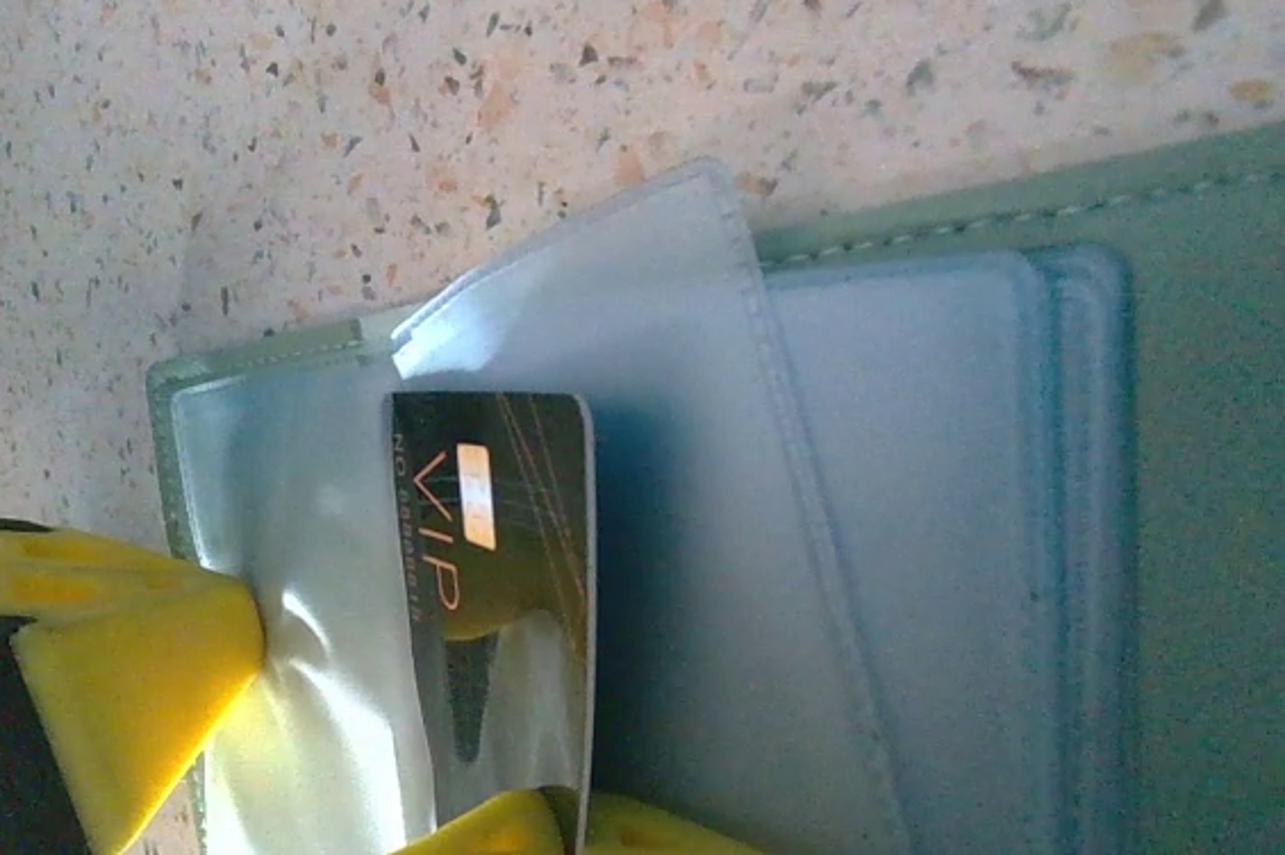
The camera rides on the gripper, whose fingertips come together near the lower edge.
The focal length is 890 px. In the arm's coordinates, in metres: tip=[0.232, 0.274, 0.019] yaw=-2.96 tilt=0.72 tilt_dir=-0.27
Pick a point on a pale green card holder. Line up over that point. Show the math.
Pale green card holder: at (1195, 524)
Where the gripper would land: (635, 798)
Error right in the image ≈ 0.050 m
Error up in the image ≈ 0.038 m
Image right, in the arm's axes = (cos(yaw), sin(yaw)) = (cos(-2.96), sin(-2.96)) = (-0.984, -0.181)
Image up, in the arm's axes = (-sin(yaw), cos(yaw)) = (0.181, -0.984)
Move = error right × image right + error up × image up = 0.050 × (-0.984, -0.181) + 0.038 × (0.181, -0.984) = (-0.042, -0.046) m
Goal = tip + move = (0.232, 0.274) + (-0.042, -0.046) = (0.190, 0.228) m
Distance to move = √((-0.042)² + (-0.046)²) = 0.062 m
Lined up before moving (within 0.02 m)? 0.062 ≥ 0.02, so no
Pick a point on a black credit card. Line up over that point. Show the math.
Black credit card: at (490, 535)
Where the gripper would land: (635, 798)
Error right in the image ≈ -0.010 m
Error up in the image ≈ 0.032 m
Image right, in the arm's axes = (cos(yaw), sin(yaw)) = (cos(-2.96), sin(-2.96)) = (-0.984, -0.181)
Image up, in the arm's axes = (-sin(yaw), cos(yaw)) = (0.181, -0.984)
Move = error right × image right + error up × image up = -0.010 × (-0.984, -0.181) + 0.032 × (0.181, -0.984) = (0.016, -0.030) m
Goal = tip + move = (0.232, 0.274) + (0.016, -0.030) = (0.248, 0.244) m
Distance to move = √(0.016² + (-0.030)²) = 0.034 m
Lined up before moving (within 0.02 m)? 0.034 ≥ 0.02, so no
